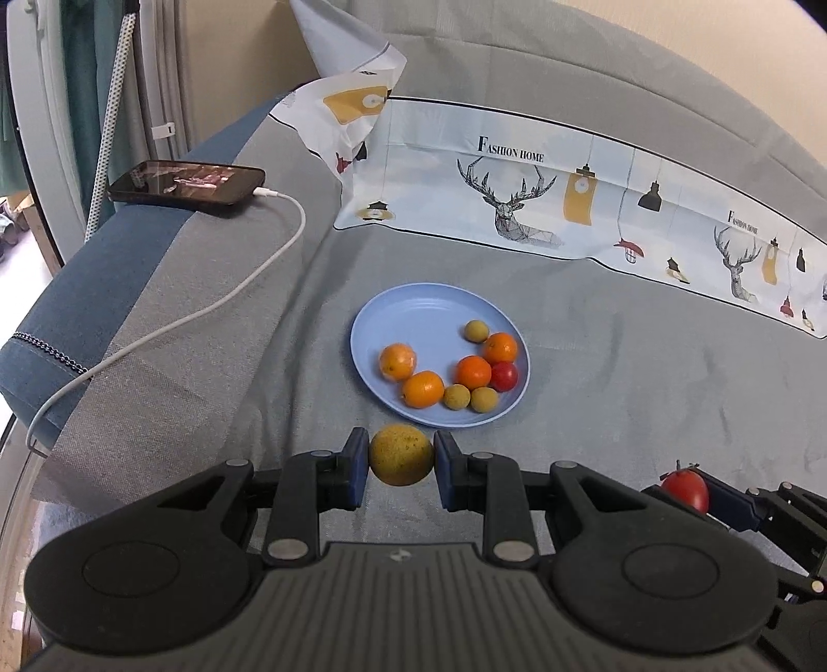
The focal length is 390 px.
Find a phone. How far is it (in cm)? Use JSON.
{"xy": [187, 185], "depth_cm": 29.7}
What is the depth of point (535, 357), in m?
0.45
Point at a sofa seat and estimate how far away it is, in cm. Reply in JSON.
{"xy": [621, 362], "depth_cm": 45.8}
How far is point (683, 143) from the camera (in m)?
0.55
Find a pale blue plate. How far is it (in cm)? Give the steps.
Position in the image: (414, 316)
Opposite edges: (351, 328), (528, 384)
Size in the image = √((528 − 351)² + (384 − 328)²) = 186 px
Real size ≈ 19.7 cm
Distance = focal length × real size / size in the image = 390 × 19.7 / 186 = 41.3 cm
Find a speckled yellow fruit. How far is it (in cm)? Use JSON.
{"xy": [401, 455], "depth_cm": 12.7}
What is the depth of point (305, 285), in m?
0.47
